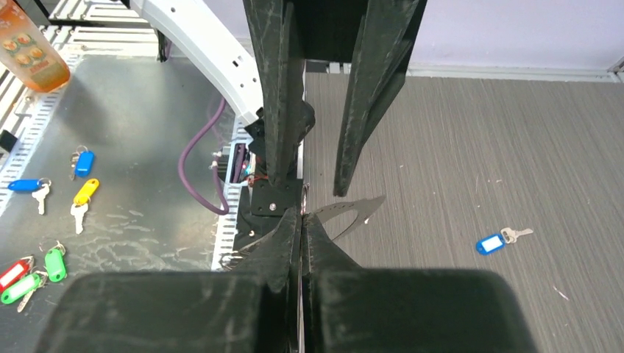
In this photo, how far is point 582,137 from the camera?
0.59 m

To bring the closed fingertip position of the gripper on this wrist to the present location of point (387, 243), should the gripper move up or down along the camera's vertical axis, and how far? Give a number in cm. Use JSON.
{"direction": "down", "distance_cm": 7.7}

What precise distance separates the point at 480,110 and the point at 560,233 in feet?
0.84

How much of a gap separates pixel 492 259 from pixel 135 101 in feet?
2.21

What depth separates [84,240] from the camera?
0.47m

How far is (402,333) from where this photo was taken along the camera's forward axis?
1.20 inches

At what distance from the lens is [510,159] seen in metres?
0.56

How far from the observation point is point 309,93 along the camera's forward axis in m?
0.62

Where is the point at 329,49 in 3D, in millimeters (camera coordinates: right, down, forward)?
(11, -68, 165)

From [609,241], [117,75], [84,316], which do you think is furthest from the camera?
[117,75]

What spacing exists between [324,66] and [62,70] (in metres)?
0.50

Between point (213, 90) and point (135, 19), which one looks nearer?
point (213, 90)

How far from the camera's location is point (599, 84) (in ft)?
2.15

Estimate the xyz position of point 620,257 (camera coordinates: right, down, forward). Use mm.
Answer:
(476, 118, 480)

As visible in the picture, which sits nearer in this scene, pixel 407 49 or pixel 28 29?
pixel 407 49

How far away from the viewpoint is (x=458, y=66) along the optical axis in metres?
0.70

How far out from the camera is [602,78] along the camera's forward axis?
682mm

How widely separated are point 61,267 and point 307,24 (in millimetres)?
495

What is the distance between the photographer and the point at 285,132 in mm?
134

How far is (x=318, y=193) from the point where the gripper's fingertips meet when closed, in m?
0.37

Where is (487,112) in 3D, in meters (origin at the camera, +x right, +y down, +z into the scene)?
(0.347, -0.132, 0.611)

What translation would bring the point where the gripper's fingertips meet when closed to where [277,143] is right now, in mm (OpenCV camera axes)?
(-10, -34, -16)

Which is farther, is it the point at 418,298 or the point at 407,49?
the point at 407,49

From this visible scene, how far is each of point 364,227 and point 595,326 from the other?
33.8cm

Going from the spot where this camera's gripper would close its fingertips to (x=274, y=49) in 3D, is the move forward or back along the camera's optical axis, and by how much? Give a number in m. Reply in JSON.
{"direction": "back", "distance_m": 0.027}

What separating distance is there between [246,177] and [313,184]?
112mm

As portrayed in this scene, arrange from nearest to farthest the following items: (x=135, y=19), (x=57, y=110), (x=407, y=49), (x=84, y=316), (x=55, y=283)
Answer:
(x=84, y=316)
(x=407, y=49)
(x=55, y=283)
(x=57, y=110)
(x=135, y=19)
